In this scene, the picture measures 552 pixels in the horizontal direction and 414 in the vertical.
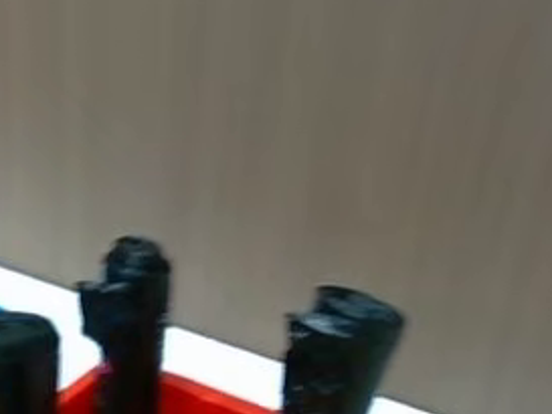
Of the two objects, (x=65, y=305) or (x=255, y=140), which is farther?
(x=65, y=305)

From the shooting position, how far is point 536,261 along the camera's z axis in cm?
56.8

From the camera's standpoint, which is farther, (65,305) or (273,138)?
(65,305)

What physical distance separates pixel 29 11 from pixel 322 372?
0.425 meters

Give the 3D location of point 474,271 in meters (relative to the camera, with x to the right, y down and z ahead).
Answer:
(0.134, 0.047, 0.585)

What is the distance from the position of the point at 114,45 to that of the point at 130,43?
0.050 feet

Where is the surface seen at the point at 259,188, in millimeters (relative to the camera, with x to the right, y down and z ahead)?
(-14, -13, 627)

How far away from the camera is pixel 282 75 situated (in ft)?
1.956

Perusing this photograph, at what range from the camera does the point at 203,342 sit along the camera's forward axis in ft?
2.213

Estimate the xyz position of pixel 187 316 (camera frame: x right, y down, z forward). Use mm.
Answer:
(-77, 94, 684)

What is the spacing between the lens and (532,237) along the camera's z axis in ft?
1.853

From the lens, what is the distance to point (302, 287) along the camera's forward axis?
637 mm

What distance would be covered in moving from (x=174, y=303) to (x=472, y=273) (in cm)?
24.4

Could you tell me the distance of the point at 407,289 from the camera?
1.991 ft

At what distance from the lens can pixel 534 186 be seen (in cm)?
55.6

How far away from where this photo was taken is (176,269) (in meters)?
0.674

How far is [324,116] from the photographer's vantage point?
1.947ft

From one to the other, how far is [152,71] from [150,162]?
0.239 feet

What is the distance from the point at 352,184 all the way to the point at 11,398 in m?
0.339

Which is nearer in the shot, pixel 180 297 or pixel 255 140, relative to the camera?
pixel 255 140

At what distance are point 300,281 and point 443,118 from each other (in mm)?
163
